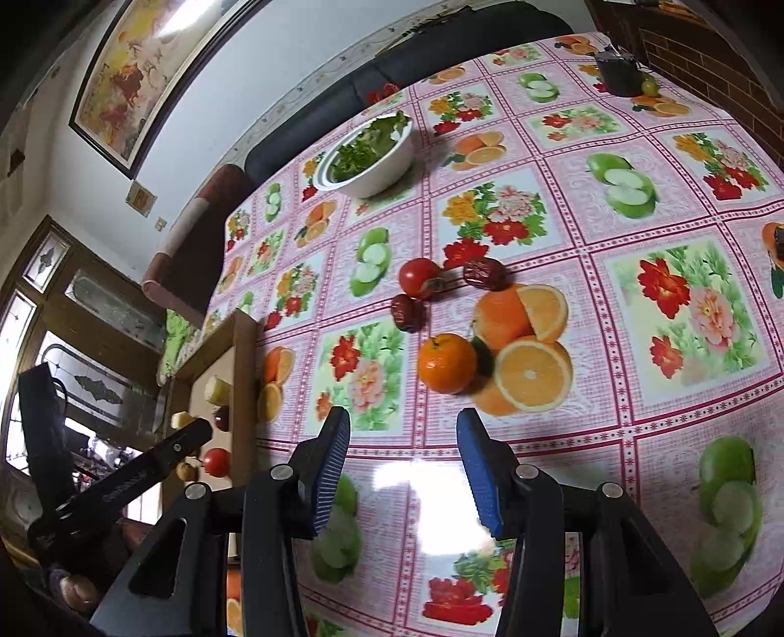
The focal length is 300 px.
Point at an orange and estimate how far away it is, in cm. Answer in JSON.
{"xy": [447, 356], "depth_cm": 16.6}
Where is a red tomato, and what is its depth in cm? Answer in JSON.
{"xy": [420, 280], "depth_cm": 21.0}
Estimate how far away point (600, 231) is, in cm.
17.0
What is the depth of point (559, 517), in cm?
5.5
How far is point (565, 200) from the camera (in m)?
0.20
